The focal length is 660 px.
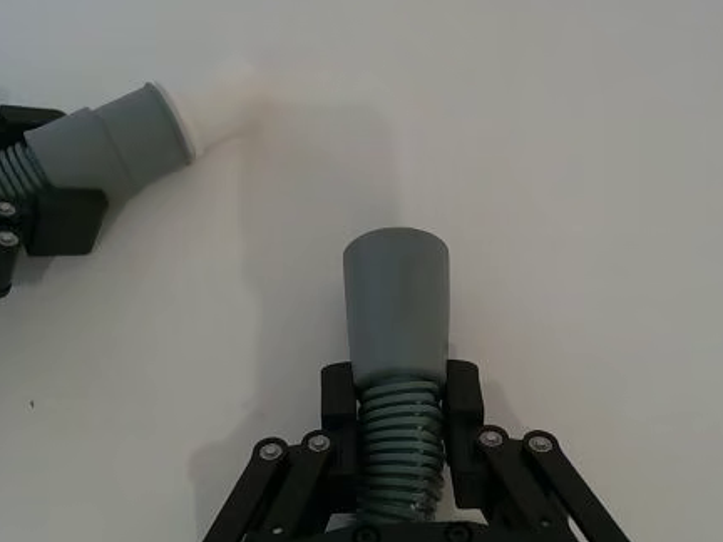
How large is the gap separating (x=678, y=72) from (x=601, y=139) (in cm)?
4.0

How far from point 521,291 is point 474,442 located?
0.181ft

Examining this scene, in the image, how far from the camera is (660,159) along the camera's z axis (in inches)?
8.13

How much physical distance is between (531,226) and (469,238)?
0.02 m

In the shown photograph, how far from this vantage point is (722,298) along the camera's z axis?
189mm

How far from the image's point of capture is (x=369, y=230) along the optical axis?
0.638ft

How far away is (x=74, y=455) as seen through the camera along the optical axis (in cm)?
16.8

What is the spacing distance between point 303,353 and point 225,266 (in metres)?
0.03

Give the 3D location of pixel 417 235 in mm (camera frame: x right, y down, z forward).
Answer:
(15, -9, 171)

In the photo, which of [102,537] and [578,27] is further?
[578,27]

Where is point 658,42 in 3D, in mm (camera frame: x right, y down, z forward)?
(101, -78, 225)

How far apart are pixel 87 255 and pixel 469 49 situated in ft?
0.45

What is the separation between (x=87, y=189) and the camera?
0.568 ft

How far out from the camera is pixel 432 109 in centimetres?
21.1

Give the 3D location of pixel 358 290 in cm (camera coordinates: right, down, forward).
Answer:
(-0.1, 0.5, 16.9)

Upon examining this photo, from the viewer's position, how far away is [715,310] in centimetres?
18.8

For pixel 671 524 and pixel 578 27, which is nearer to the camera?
pixel 671 524

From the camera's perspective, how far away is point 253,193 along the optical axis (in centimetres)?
19.8

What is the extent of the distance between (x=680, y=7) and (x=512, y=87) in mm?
72

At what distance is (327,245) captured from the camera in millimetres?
192
